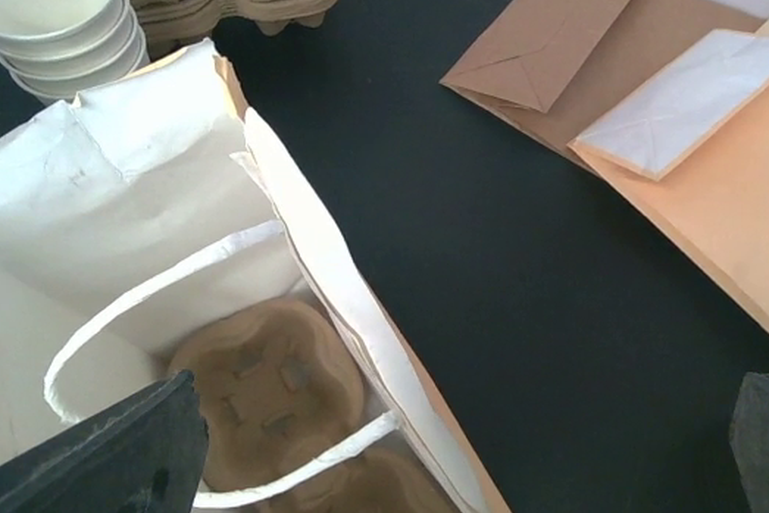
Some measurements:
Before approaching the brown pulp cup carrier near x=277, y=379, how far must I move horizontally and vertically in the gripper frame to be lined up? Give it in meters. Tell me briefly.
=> Go 0.13 m to the left and 0.20 m down.
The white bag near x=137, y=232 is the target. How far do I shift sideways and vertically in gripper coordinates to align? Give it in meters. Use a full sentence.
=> The gripper should go 0.14 m to the left and 0.05 m down.
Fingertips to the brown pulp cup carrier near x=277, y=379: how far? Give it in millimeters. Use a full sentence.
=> The distance separating the brown pulp cup carrier near x=277, y=379 from the fingertips is 329 mm.
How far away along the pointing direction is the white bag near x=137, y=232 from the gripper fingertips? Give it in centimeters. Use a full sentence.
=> The approach depth from the fingertips to the white bag near x=137, y=232 is about 15 cm.
